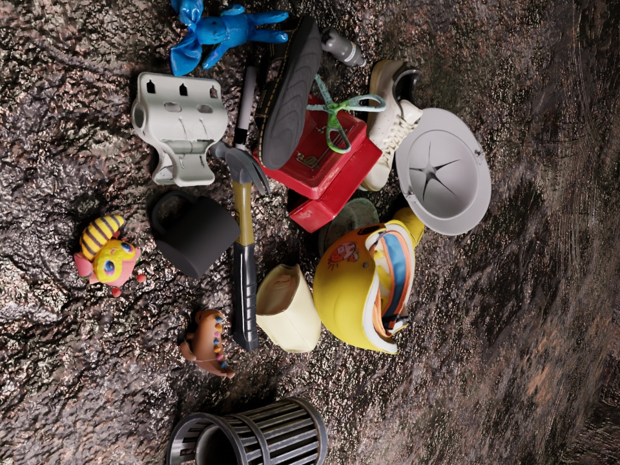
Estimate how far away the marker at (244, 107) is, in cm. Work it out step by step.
Opposite edges: (251, 65), (239, 149)
Actual span parallel to the image plane ≈ 12.3 cm
Span in pixels = √((251 − 239)² + (149 − 65)²) = 85 px
Focal length ≈ 590 px
Depth = focal length × actual span ÷ span in pixels = 590 × 12.3 ÷ 85 = 85.4 cm
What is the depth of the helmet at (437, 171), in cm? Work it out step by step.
Opposite edges: (444, 109), (444, 234)
Actual span parallel to the image plane ≈ 25.8 cm
Span in pixels = 234 − 109 = 125 px
Depth = focal length × actual span ÷ span in pixels = 590 × 25.8 ÷ 125 = 121.8 cm
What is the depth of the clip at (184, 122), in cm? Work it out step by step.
Opposite edges: (180, 76), (180, 187)
Actual span parallel to the image plane ≈ 14.4 cm
Span in pixels = 187 − 76 = 111 px
Depth = focal length × actual span ÷ span in pixels = 590 × 14.4 ÷ 111 = 76.5 cm
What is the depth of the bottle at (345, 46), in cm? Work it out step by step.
Opposite edges: (321, 34), (365, 64)
Actual span parallel to the image plane ≈ 8.7 cm
Span in pixels = √((365 − 321)² + (64 − 34)²) = 53 px
Depth = focal length × actual span ÷ span in pixels = 590 × 8.7 ÷ 53 = 96.8 cm
